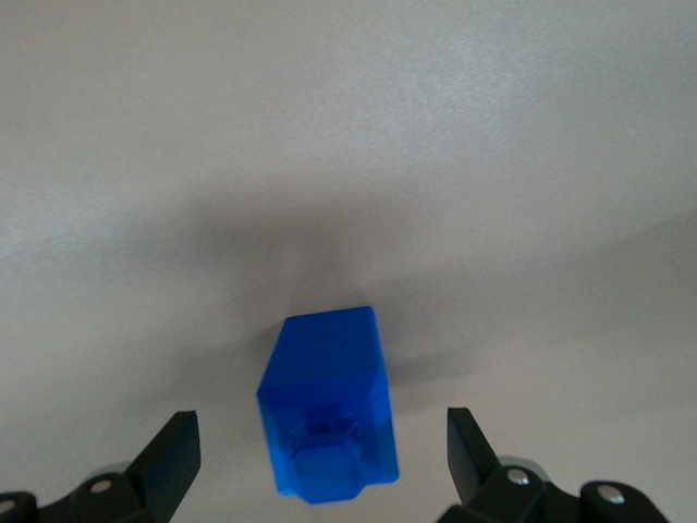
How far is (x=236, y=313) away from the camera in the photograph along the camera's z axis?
0.680ft

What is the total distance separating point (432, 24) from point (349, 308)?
13.4 cm

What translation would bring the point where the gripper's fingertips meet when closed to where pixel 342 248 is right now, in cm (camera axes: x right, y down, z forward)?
(0.5, -6.0, 4.6)

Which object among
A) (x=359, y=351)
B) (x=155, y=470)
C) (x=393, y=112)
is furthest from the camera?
(x=393, y=112)

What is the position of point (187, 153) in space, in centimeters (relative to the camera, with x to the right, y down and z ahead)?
(-7.5, -5.0, 19.0)

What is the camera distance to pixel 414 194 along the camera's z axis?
196mm

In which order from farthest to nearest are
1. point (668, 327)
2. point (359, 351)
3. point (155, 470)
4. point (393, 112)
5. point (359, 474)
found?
point (668, 327) → point (393, 112) → point (359, 351) → point (359, 474) → point (155, 470)

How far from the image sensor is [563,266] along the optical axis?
0.20m

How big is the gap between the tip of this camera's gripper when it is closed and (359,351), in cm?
2.4

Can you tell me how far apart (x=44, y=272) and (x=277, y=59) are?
0.15 m

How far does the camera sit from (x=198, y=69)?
0.18m

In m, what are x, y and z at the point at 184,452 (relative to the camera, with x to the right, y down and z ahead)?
(-0.052, 0.059, 0.128)

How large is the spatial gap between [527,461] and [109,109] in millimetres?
273

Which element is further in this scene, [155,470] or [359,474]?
[359,474]

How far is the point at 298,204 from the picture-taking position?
7.72 inches

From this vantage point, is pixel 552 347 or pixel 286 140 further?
pixel 552 347

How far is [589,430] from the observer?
0.737 feet

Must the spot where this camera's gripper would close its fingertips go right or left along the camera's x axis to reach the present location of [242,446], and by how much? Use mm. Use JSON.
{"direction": "left", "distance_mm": 50}

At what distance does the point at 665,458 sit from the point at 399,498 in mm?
148

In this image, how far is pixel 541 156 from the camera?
0.19 meters

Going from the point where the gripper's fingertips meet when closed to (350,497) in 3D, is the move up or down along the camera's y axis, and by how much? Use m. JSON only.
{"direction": "down", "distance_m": 0.025}

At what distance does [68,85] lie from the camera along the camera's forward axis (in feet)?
0.60

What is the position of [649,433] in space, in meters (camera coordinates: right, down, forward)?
(0.161, 0.093, 0.225)

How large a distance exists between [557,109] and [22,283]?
0.875 feet

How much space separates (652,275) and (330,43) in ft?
0.62

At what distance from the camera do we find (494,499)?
8.7 centimetres

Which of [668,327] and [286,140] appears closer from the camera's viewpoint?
[286,140]
